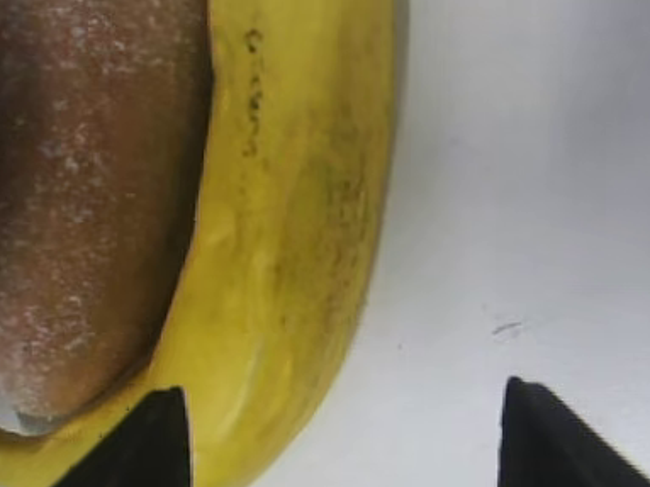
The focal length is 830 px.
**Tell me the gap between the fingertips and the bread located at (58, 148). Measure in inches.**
3.0 inches

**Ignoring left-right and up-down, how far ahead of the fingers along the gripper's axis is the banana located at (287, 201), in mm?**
52 millimetres

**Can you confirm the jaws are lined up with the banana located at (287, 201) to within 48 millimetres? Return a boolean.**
True

